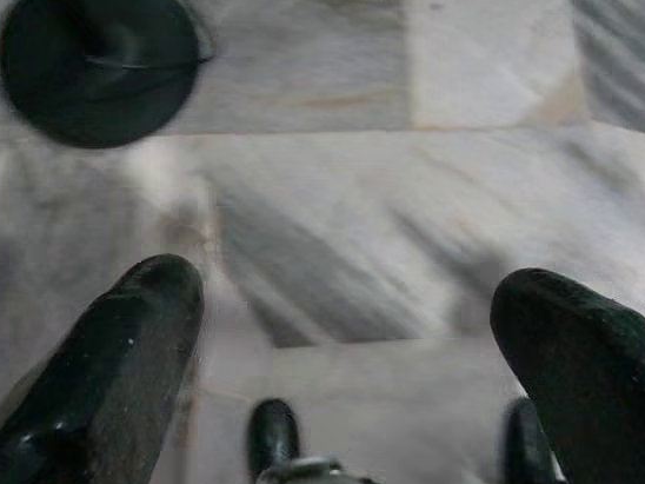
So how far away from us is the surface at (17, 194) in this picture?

Roughly 0.680 meters

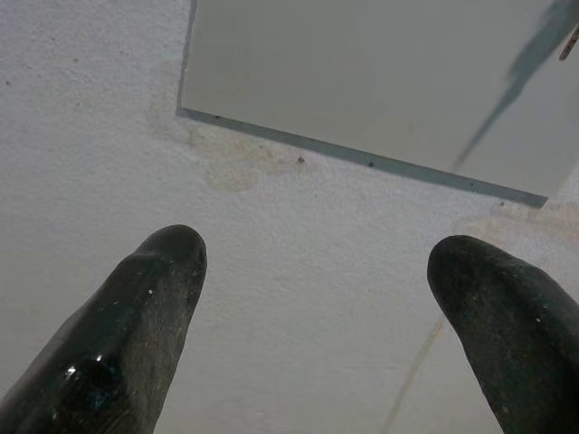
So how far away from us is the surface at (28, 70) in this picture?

Roughly 0.231 meters

